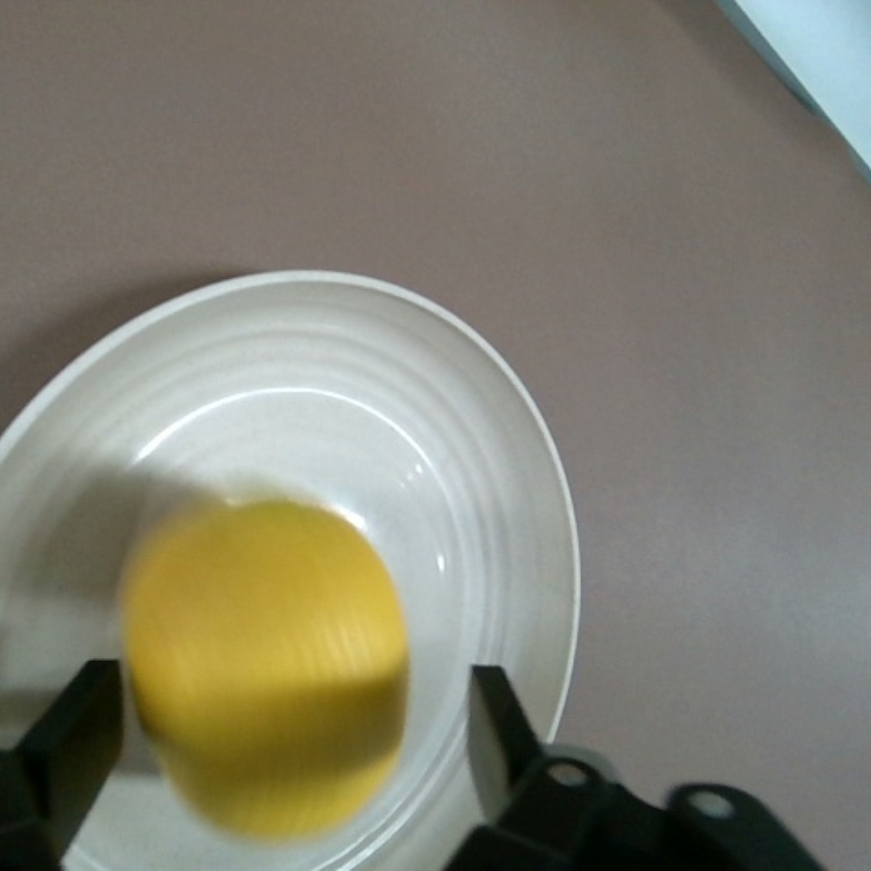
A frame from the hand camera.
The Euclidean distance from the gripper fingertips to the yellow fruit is 0.042 meters.
